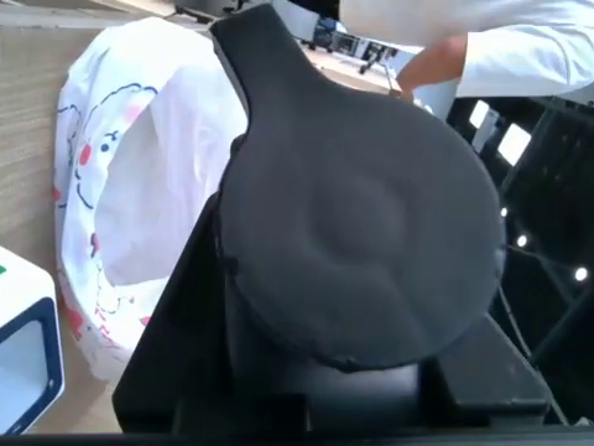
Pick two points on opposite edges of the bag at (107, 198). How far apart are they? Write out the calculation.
Actual span ~ 24.4 cm
Endpoints: (61, 291), (191, 31)
Span in pixels = sqrt((191 - 61)**2 + (291 - 31)**2) = 291 px
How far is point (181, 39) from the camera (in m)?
0.302
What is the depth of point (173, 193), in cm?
48.6
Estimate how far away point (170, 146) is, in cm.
44.6
